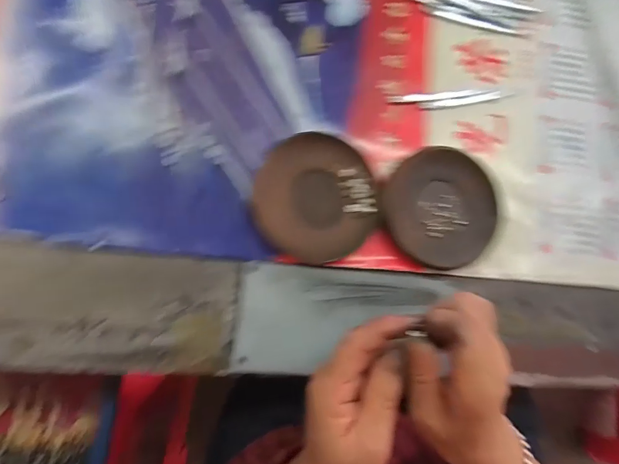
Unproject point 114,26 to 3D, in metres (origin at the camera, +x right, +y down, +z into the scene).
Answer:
(-0.180, -0.190, 0.346)

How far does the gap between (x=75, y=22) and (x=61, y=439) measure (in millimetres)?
467

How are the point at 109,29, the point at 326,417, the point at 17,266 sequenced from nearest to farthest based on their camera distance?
the point at 326,417
the point at 17,266
the point at 109,29

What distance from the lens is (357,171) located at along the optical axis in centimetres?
35.0

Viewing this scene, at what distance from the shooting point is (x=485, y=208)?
0.362 meters

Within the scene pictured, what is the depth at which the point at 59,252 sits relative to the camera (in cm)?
31.6

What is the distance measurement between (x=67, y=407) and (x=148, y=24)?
1.485ft

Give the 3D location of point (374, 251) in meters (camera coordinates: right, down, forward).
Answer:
(0.060, 0.018, 0.349)

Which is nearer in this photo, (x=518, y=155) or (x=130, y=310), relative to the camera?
(x=130, y=310)

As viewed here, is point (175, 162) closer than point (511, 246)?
Yes

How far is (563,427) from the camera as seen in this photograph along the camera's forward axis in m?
1.027

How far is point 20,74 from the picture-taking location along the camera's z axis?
0.323m

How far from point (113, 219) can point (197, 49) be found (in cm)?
17.4

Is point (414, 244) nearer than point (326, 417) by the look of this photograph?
No

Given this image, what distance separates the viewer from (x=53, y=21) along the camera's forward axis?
13.27 inches

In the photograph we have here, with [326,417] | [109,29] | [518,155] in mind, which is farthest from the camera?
[518,155]

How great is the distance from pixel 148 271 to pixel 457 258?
11.04 inches

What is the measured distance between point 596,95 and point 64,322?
0.562 m

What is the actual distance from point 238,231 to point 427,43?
0.272 meters

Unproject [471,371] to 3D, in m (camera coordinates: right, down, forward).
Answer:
(0.096, 0.083, 0.223)

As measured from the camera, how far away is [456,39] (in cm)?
39.0

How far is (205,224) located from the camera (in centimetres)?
33.6

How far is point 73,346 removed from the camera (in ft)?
1.035
